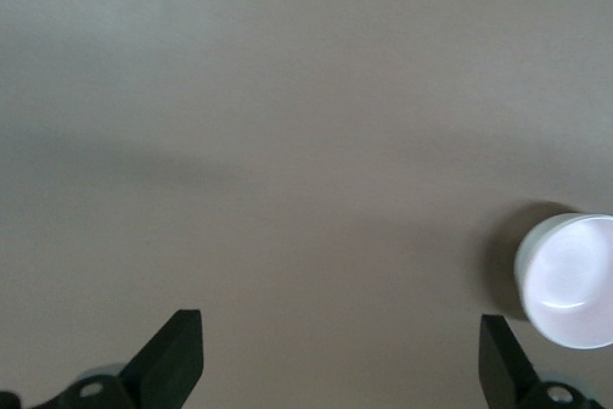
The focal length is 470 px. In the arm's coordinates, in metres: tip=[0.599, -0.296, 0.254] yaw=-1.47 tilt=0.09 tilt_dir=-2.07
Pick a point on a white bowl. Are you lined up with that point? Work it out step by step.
White bowl: pixel (588, 267)
Spot straight below the gripper: (338, 193)
Error right in the image ≈ 0.224 m
Error up in the image ≈ -0.073 m
Image right, in the arm's axes = (cos(yaw), sin(yaw)) = (cos(-1.47), sin(-1.47)) = (0.101, -0.995)
Image up, in the arm's axes = (-sin(yaw), cos(yaw)) = (0.995, 0.101)
Move = error right × image right + error up × image up = 0.224 × (0.101, -0.995) + (-0.073) × (0.995, 0.101) = (-0.050, -0.230) m
Target = tip + move = (0.599, -0.296) + (-0.050, -0.230) = (0.549, -0.526) m
Distance to move = √((-0.050)² + (-0.230)²) = 0.235 m
Lined up (within 0.02 m)? 0.235 ≥ 0.02, so no
